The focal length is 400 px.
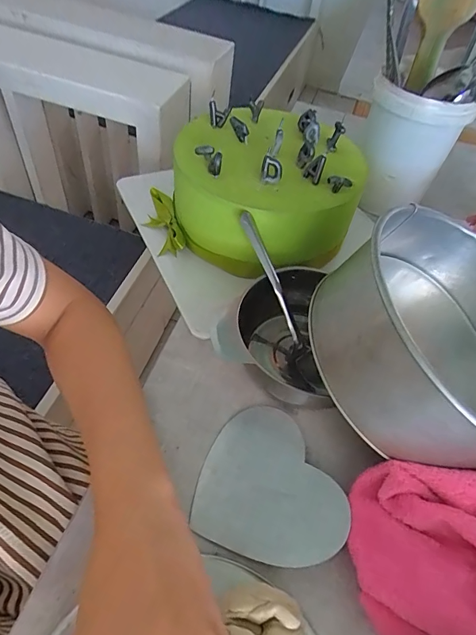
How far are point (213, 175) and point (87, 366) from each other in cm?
20.5

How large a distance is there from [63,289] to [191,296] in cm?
11.1

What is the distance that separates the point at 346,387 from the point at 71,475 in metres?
0.211

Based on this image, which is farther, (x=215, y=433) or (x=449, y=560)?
(x=215, y=433)

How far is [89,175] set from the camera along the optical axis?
38.00 inches

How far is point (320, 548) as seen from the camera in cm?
24.7

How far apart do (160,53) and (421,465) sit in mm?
726

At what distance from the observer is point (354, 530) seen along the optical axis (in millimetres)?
250

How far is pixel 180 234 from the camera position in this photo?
409 mm

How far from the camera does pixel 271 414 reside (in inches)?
12.31

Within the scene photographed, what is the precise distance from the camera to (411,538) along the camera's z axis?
24.0 cm

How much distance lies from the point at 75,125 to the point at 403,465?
3.119 ft

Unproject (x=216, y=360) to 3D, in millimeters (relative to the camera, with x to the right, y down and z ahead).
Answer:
(-19, 38, 344)

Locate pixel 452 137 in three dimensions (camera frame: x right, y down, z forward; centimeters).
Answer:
(23.6, -19.8, 43.8)

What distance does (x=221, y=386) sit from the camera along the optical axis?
32.8 cm

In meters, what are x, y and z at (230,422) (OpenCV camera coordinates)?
(-0.006, 0.082, 0.309)

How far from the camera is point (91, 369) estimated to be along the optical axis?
0.268 m

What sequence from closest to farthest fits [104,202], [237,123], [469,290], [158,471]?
1. [158,471]
2. [469,290]
3. [237,123]
4. [104,202]

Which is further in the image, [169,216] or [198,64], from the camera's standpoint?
[198,64]

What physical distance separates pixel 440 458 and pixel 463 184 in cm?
62.1

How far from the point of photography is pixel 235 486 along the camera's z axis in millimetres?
278

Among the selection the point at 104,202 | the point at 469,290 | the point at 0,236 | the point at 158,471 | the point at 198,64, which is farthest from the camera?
the point at 104,202

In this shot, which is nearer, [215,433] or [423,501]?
[423,501]
